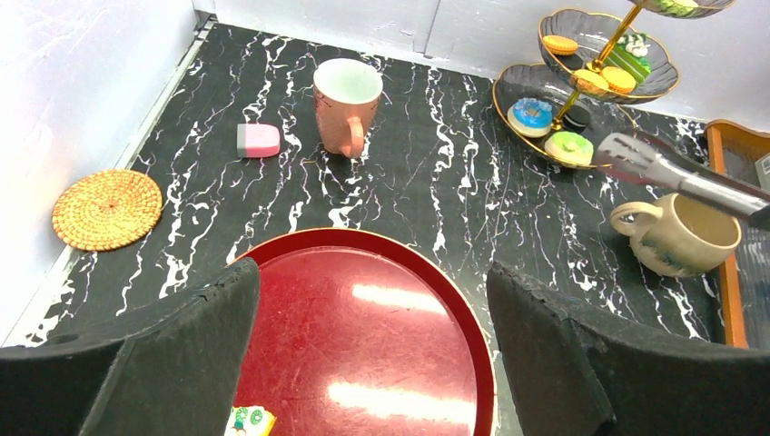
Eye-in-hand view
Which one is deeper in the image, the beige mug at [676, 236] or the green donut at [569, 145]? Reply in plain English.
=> The green donut is further.
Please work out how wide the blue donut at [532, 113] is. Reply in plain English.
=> About 7.2 cm.
